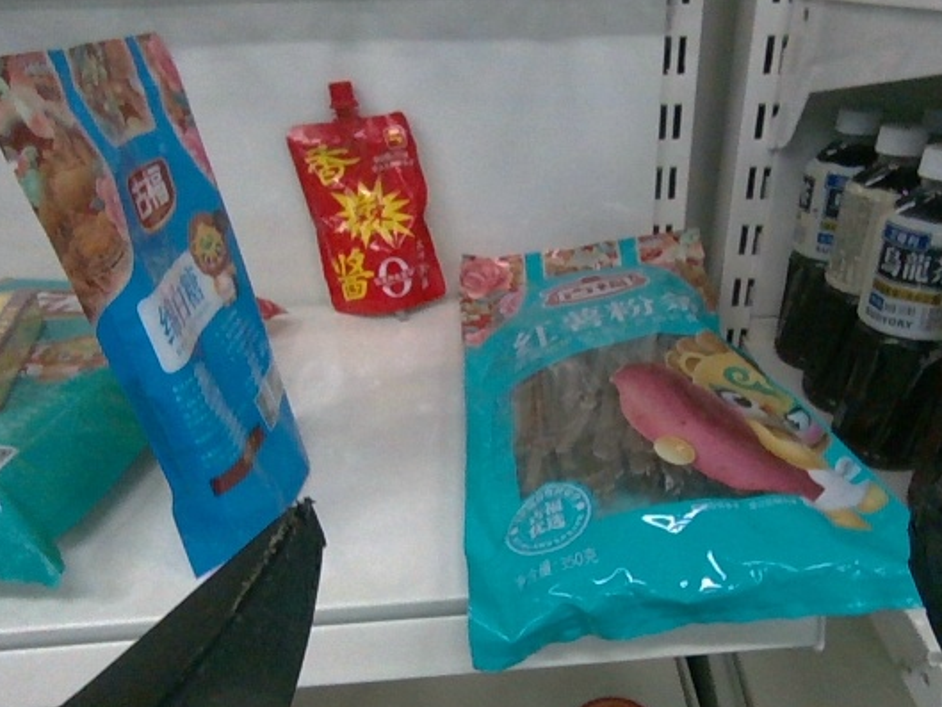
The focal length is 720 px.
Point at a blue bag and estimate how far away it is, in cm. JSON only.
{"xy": [177, 303], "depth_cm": 30.3}
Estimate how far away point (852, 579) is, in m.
0.292
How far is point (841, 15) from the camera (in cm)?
44.5
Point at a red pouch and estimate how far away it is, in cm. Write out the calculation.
Pixel: (367, 223)
Edge pixels: (334, 82), (398, 311)
Span in the image = √((398 − 334)² + (311 − 82)²) = 238 px
Real span ≈ 17.7 cm
Distance = focal length × real span ÷ span in the image = 720 × 17.7 ÷ 238 = 53.5 cm
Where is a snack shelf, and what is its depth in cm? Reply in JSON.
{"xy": [390, 446], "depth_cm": 42.8}
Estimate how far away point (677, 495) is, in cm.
32.0
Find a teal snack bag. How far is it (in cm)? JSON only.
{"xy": [656, 446], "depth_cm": 34.7}
